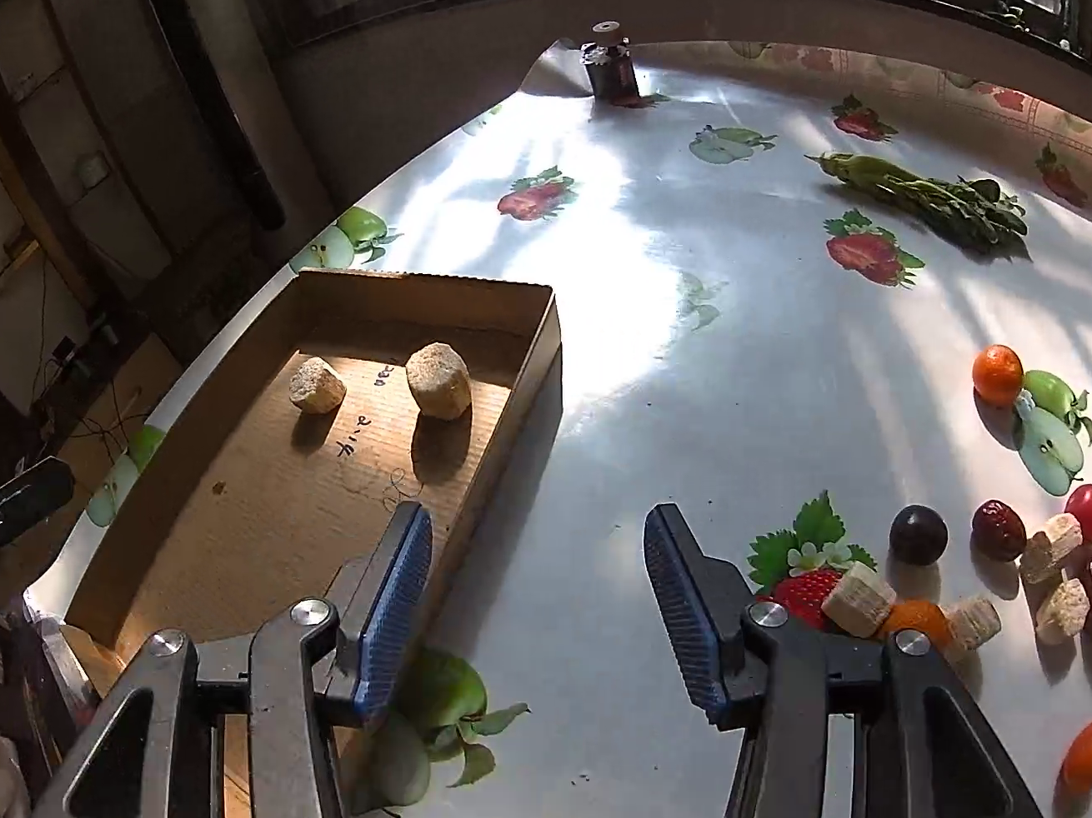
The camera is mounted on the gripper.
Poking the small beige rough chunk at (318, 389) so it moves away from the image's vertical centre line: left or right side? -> right
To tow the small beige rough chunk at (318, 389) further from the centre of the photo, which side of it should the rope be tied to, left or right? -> left
